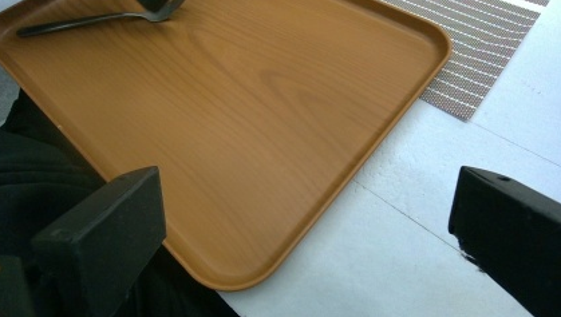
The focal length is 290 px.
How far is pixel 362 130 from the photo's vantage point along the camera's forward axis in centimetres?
21.0

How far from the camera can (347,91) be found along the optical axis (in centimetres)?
22.8

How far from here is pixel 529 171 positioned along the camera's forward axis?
0.190 m

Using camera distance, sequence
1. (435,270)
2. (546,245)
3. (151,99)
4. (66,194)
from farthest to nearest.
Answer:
1. (151,99)
2. (66,194)
3. (435,270)
4. (546,245)

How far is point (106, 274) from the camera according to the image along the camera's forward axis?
0.206 ft

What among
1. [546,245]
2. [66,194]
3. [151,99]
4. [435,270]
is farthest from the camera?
[151,99]

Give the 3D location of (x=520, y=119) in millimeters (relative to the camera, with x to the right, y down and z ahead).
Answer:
(173, -28, 209)

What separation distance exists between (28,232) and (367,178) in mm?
213

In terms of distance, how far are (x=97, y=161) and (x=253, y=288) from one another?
5.75 inches

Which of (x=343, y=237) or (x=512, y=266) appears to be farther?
(x=343, y=237)

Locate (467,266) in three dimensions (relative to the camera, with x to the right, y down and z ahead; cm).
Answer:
(10.7, 6.2, 16.6)

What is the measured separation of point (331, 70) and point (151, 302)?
20.8cm

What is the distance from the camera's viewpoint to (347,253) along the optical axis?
0.173 m

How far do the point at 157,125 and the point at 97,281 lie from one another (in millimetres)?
183

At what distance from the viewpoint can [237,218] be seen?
18.5 centimetres

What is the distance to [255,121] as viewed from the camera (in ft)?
0.724

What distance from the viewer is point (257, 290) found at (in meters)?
0.166

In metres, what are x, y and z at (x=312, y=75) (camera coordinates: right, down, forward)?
(0.026, -0.068, 0.238)

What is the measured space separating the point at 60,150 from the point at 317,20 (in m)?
0.258

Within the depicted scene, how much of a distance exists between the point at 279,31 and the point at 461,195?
0.744ft

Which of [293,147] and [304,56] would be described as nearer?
[293,147]

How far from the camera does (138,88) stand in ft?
0.805

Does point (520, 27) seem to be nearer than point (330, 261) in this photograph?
No
